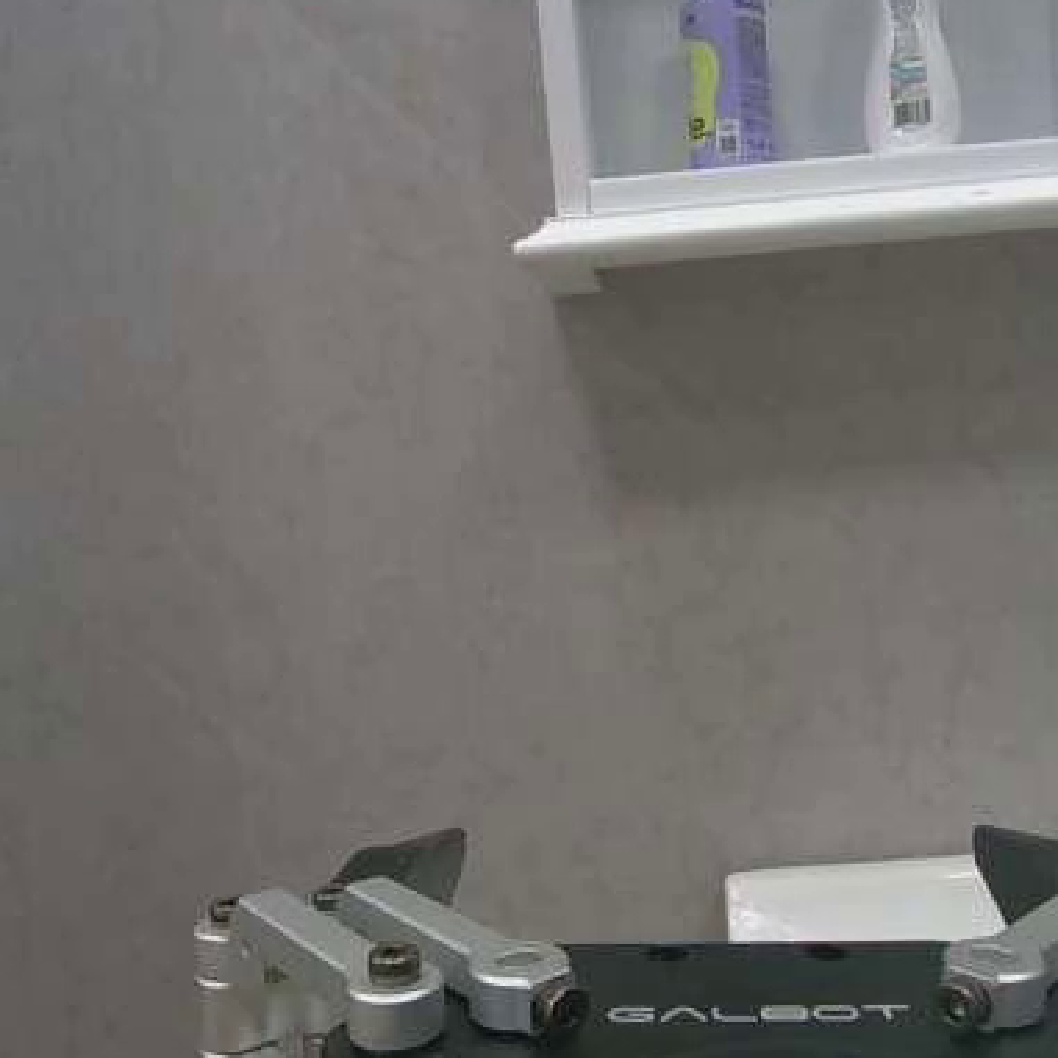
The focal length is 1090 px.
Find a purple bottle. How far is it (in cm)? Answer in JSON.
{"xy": [726, 15], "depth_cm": 54.9}
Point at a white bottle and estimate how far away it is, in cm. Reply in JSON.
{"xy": [912, 90], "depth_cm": 55.0}
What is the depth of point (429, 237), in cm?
64.6
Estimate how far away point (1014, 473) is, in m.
0.653
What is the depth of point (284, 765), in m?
0.699
